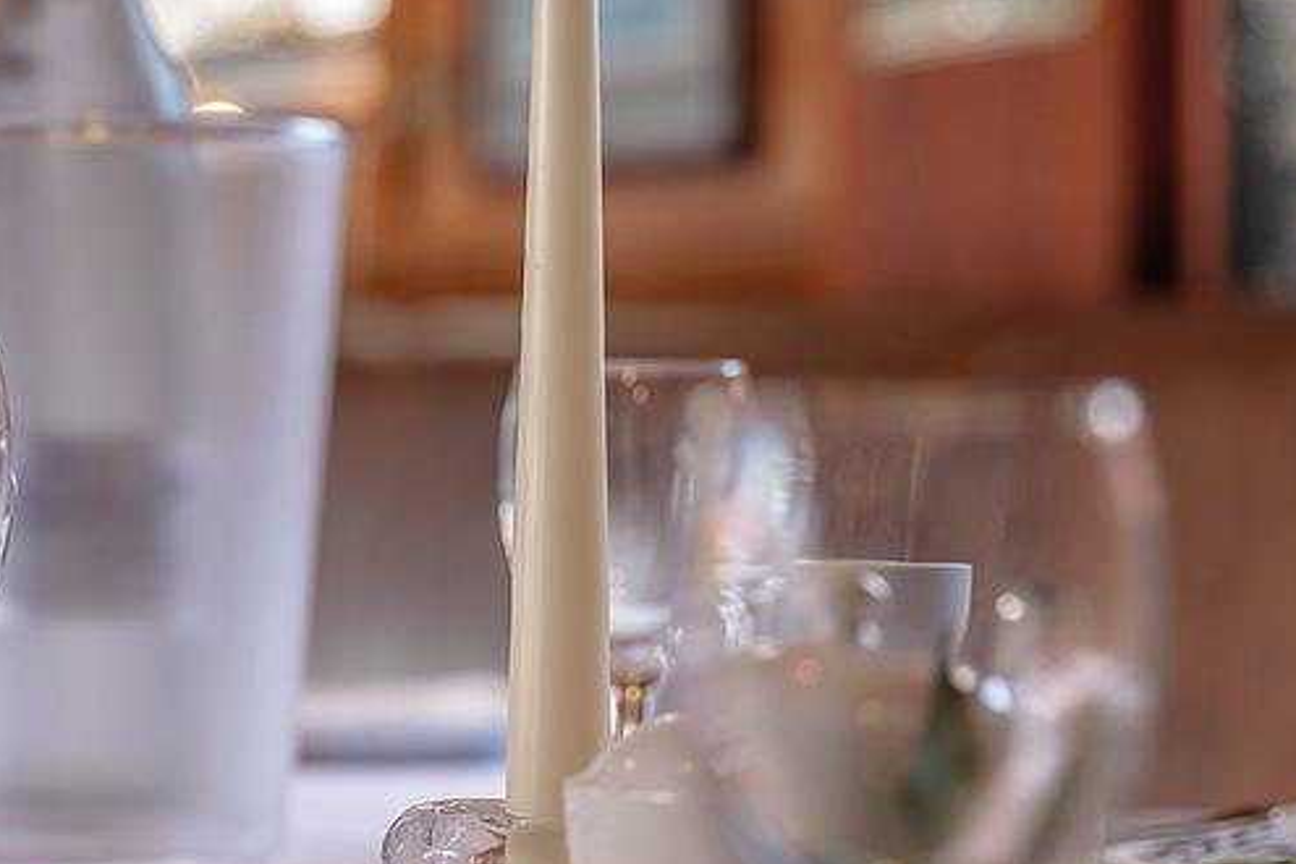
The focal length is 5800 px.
The overall length of the white ice bucket at pixel column 126, row 464 works out to 0.18 metres.
A string stretched from the lit candle at pixel column 561, row 365 to the white ice bucket at pixel column 126, row 464 would measure 0.21 metres.
